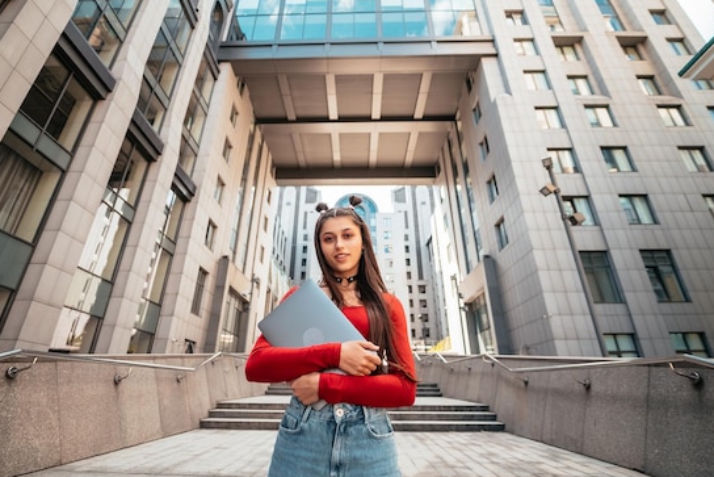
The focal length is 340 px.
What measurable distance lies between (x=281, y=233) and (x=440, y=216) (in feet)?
86.9

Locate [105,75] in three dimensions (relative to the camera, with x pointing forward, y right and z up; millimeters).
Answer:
(10766, -8174, 5277)

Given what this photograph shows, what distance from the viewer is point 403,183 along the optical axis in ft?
110

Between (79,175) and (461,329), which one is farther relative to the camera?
(461,329)

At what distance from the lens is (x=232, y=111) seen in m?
22.8

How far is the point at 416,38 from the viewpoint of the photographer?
75.2 ft

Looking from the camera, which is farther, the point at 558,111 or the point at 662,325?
the point at 558,111

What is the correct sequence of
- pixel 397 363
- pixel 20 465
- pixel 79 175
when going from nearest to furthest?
pixel 397 363, pixel 20 465, pixel 79 175

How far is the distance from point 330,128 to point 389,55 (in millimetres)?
7777

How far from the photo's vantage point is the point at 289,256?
70162 millimetres

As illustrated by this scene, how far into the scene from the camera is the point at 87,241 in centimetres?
1072

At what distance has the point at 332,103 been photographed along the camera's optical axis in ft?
86.4

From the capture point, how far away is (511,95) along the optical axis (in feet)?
66.6

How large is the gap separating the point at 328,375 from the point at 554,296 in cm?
1680

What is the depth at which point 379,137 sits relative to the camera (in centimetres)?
2991

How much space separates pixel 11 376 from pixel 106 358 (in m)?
1.78

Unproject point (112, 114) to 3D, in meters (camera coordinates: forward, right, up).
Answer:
(11.09, -8.21, 4.12)

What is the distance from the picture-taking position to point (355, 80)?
2478cm

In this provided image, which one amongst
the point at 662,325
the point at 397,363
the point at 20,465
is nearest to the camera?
the point at 397,363

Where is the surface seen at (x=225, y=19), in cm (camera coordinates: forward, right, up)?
(2319, -912, 1507)

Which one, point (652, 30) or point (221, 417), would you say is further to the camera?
point (652, 30)

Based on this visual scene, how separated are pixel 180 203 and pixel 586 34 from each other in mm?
26615

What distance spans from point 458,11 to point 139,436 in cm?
2937
